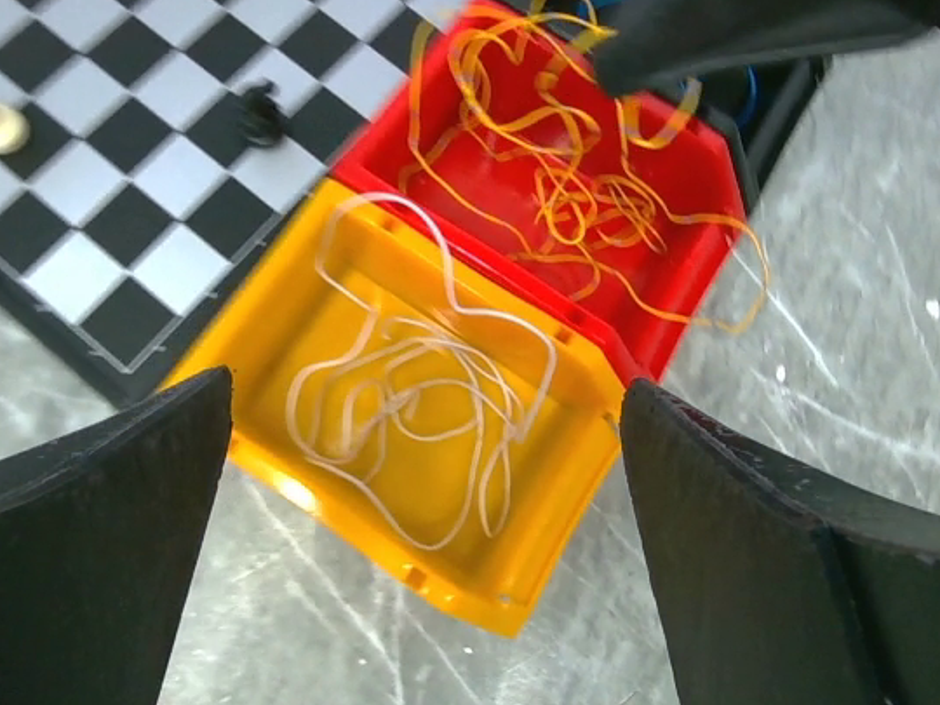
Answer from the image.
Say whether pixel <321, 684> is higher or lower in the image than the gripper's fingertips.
lower
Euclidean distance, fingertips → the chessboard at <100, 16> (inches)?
13.4
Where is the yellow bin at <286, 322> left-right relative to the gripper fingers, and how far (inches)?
left by 3.0
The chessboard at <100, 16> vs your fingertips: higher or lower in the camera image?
higher
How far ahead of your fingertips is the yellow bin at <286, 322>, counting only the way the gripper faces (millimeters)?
120
